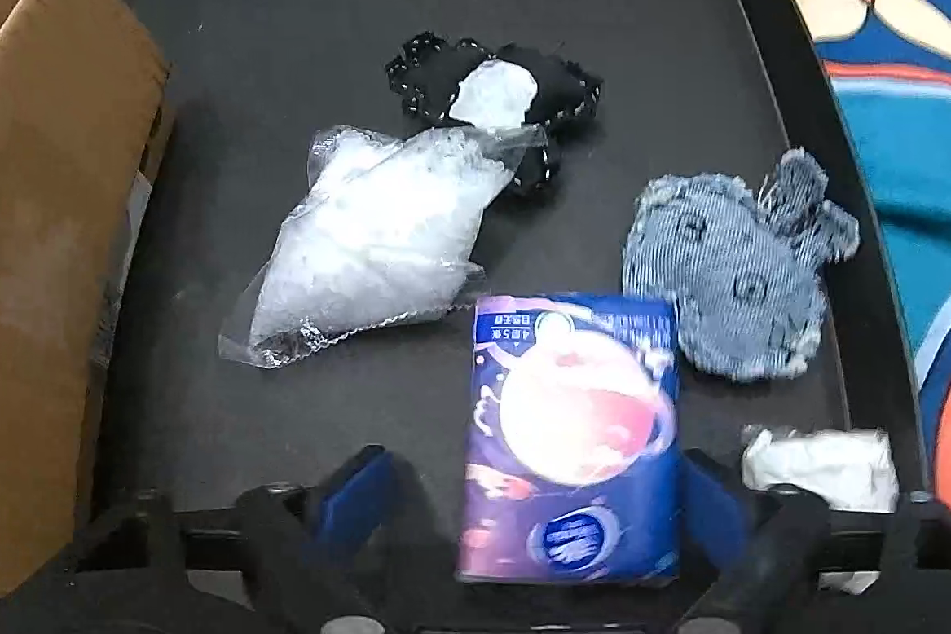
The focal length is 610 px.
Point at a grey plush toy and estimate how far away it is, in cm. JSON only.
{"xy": [735, 261], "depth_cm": 14.9}
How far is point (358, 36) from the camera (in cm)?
21.2
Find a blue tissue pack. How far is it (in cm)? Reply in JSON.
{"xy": [572, 455], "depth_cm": 11.8}
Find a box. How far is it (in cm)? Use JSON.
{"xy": [37, 80], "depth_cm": 11.8}
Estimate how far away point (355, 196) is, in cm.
15.2
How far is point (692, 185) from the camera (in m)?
0.165
